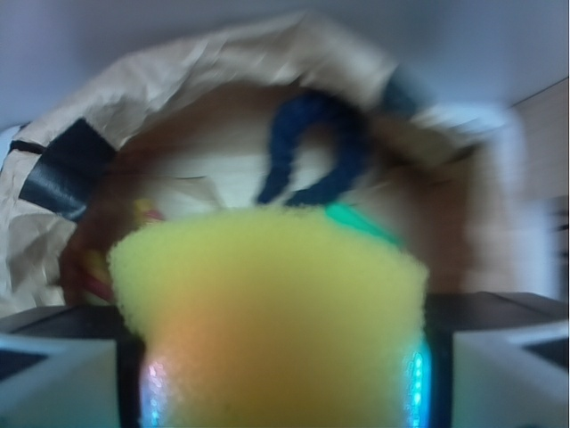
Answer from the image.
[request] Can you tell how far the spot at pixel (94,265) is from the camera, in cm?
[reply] Approx. 20.8 cm
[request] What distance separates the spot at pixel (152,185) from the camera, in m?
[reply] Approx. 0.216 m
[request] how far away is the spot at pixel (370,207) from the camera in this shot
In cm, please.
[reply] Approx. 20.9 cm
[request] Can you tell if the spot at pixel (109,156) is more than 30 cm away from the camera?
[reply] No
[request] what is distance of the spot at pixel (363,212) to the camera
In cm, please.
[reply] Approx. 20.8 cm
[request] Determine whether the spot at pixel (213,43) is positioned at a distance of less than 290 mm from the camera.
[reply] Yes
